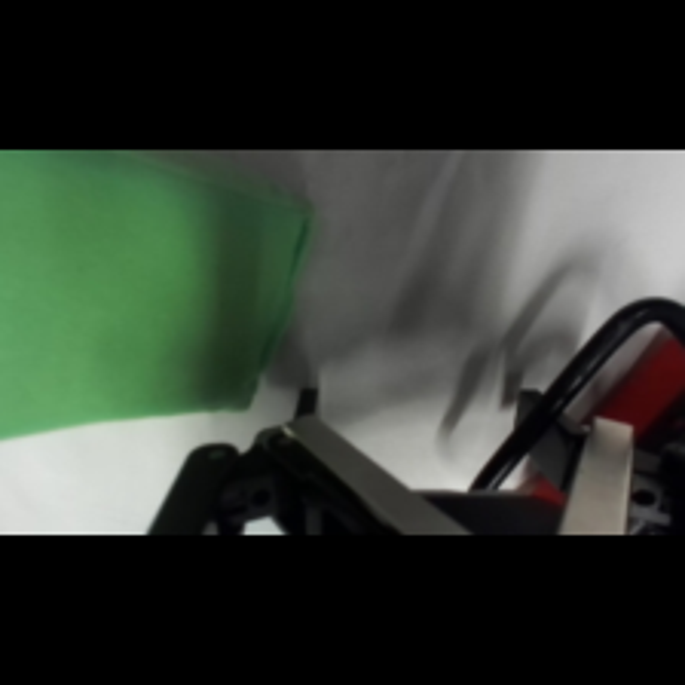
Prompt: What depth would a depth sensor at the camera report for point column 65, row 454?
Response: 15.3 centimetres.

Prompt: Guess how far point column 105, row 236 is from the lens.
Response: 8.4 centimetres.

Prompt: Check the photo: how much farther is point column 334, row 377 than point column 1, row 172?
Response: 9.0 centimetres.

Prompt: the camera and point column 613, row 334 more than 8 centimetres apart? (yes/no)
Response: Yes.

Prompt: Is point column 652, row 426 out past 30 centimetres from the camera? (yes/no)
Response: No.

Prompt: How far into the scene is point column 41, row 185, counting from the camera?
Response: 7.3 centimetres.

